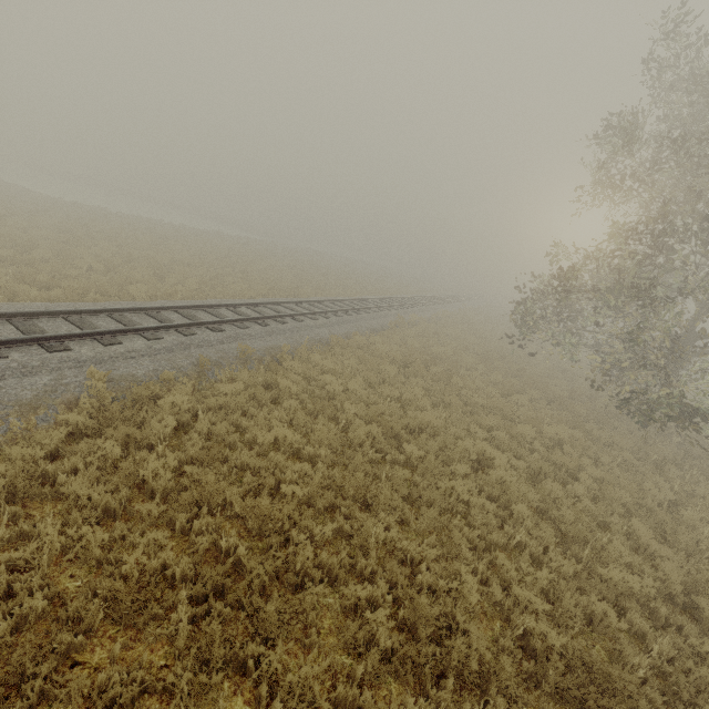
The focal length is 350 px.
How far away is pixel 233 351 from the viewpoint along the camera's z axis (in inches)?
422

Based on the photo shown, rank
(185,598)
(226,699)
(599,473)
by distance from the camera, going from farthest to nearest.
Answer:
1. (599,473)
2. (185,598)
3. (226,699)

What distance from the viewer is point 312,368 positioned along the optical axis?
11641 mm

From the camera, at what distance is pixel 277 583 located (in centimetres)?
501

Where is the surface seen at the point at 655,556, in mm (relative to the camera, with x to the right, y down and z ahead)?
(6592, 4431, 7770)

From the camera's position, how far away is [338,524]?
5973 millimetres

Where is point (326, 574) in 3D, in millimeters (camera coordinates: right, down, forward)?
(-412, 3211, 5176)

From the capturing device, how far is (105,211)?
109 feet

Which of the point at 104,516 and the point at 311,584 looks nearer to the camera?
the point at 311,584

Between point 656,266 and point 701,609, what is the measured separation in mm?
9842

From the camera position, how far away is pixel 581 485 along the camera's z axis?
897cm

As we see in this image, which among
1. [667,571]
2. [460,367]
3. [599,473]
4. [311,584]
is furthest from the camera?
[460,367]

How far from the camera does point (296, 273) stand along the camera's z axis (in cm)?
2838

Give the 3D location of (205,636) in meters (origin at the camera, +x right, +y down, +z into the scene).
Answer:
(-1.57, 2.97, 3.74)

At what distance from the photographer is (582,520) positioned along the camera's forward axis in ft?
25.7

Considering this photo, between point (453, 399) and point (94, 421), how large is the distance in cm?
977

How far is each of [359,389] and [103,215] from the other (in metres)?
30.3

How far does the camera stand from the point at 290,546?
17.5ft

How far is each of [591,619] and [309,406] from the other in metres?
6.90

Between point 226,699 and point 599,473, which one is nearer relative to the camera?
point 226,699

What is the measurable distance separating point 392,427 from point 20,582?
7.61m

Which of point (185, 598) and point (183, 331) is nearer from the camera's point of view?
point (185, 598)

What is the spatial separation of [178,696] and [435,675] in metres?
2.99
